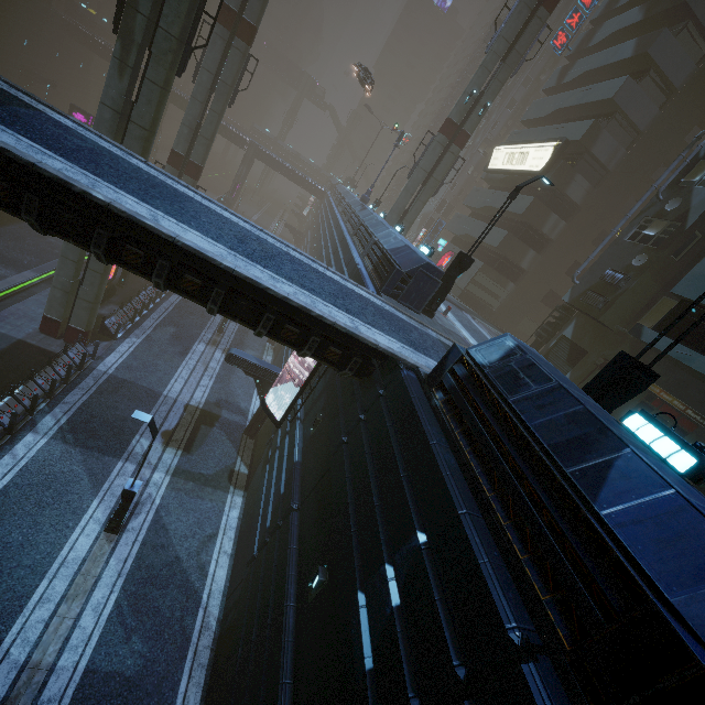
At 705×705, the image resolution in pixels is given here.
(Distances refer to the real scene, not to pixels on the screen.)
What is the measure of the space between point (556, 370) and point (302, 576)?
26.1ft

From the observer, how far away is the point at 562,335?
20.9m

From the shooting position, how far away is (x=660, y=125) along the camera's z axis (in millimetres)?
25844

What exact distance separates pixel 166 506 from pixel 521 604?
599 inches

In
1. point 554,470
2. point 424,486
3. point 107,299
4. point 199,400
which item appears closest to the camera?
point 554,470

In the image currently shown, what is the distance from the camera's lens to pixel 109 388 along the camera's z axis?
18.4 m

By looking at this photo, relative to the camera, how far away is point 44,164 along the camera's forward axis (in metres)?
6.46

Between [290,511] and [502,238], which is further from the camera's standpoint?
[502,238]

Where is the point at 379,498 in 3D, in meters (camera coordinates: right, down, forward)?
(0.57, 3.09, 7.46)

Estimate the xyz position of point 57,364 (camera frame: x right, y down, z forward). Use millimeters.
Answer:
(-14250, 559, 17047)

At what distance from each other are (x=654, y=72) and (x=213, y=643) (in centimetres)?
4142

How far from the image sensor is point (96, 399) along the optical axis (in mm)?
17469

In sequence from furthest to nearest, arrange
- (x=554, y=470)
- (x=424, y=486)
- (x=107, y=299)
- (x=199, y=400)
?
(x=107, y=299) → (x=199, y=400) → (x=424, y=486) → (x=554, y=470)

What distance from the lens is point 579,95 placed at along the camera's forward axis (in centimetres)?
2819

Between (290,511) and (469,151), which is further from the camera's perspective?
(469,151)

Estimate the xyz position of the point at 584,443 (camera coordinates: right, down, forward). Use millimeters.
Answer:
(3292, 1290, 5004)

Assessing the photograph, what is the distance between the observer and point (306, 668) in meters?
7.29

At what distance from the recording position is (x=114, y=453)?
15.8m

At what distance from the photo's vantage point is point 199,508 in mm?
15922

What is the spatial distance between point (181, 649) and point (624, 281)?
77.2 feet

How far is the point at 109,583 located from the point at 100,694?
2.99 m

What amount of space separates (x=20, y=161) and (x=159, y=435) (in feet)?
46.9

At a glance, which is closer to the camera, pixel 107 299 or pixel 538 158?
pixel 107 299
